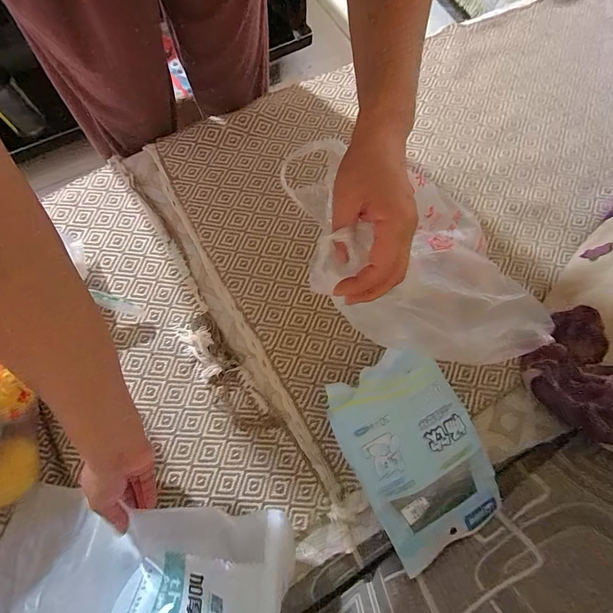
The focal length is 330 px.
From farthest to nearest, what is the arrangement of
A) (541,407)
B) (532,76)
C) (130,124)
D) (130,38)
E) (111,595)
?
1. (532,76)
2. (130,124)
3. (541,407)
4. (130,38)
5. (111,595)

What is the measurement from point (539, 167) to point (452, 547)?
585 millimetres

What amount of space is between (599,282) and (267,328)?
1.438 feet

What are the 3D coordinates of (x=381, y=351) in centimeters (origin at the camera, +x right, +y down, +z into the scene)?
(10.6, 6.3, 46.4)

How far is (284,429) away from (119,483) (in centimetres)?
19.0

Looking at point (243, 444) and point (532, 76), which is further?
point (532, 76)

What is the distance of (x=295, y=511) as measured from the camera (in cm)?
40.8

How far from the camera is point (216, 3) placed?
1.350ft

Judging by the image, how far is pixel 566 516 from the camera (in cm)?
36.4

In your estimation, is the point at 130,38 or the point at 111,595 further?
the point at 130,38

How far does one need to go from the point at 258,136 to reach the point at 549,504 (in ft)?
2.148

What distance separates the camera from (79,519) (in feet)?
1.278

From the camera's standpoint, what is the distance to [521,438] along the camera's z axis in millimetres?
444

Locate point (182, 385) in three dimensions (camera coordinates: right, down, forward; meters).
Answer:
(-0.168, 0.107, 0.446)

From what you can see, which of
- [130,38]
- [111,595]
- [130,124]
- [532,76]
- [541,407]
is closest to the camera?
[111,595]

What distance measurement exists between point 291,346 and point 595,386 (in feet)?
1.195

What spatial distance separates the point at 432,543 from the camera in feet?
1.268

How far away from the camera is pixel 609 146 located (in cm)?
56.6

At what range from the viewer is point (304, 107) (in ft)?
1.880

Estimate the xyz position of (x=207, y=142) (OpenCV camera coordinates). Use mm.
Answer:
(-164, -270, 544)

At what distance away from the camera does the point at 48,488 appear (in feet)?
1.322

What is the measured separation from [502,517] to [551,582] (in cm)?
8.6

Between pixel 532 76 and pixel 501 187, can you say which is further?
pixel 532 76
